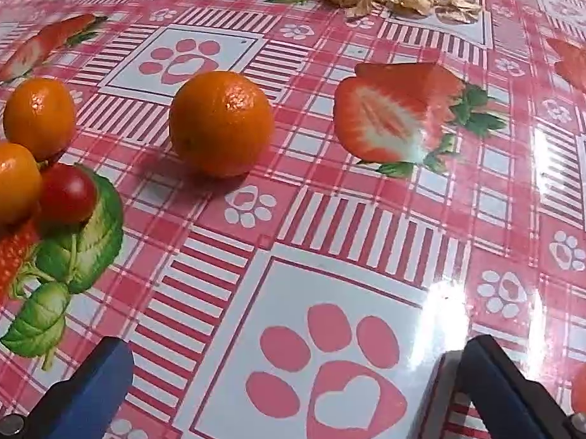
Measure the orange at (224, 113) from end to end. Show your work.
Actual size ≈ 3.7 cm
Endpoints: (190, 166), (248, 79)
Size in the image = sqrt((248 - 190)^2 + (166 - 79)^2) = 105 px
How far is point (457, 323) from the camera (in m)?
0.116
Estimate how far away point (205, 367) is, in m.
0.110
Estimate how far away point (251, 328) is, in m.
0.117
